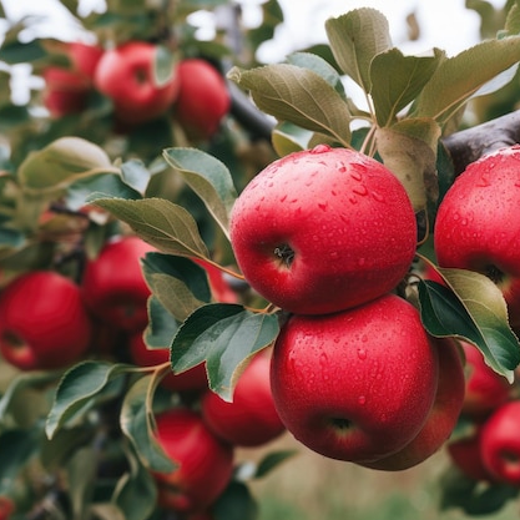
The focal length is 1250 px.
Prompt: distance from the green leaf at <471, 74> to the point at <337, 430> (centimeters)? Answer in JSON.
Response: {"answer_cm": 17.2}

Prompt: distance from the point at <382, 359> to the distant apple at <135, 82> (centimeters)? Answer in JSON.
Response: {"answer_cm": 56.3}

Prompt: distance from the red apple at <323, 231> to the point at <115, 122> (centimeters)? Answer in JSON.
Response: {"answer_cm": 60.5}

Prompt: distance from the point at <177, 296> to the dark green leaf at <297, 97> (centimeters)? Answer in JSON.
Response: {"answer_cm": 11.8}

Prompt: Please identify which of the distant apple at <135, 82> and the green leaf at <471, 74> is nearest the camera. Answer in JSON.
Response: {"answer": "green leaf"}

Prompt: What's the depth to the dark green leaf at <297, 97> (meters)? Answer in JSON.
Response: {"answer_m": 0.569}

